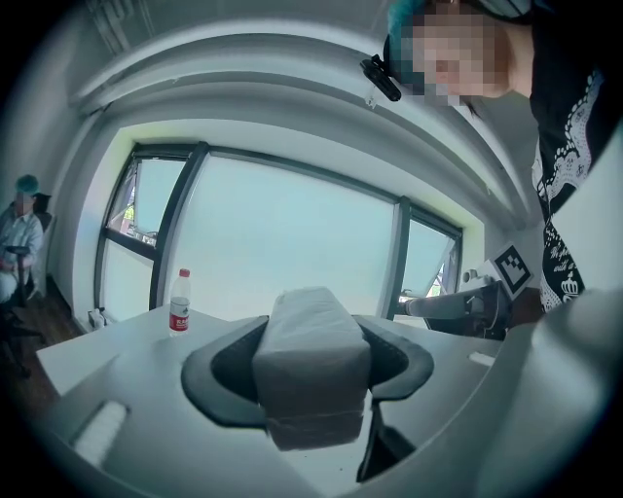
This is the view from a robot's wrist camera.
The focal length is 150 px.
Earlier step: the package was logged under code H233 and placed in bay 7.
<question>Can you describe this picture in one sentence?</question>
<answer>A fisheye view of a room with large windows shows a pale wrapped package and a bottle with a red label on a table, with a person leaning in at the upper right and another seated at the left.</answer>
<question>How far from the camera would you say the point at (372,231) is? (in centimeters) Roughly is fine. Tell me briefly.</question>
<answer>Its depth is about 111 cm.</answer>
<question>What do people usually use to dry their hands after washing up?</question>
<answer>A towel</answer>
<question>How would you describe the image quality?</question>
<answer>The image is strongly curved by a fisheye lens, with dark corners and a cool bluish tint.</answer>
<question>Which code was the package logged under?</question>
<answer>The package was logged under code H233.</answer>
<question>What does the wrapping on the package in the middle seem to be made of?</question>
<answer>Thin plastic film</answer>
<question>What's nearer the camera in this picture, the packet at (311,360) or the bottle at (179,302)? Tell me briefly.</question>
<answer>The packet is closest.</answer>
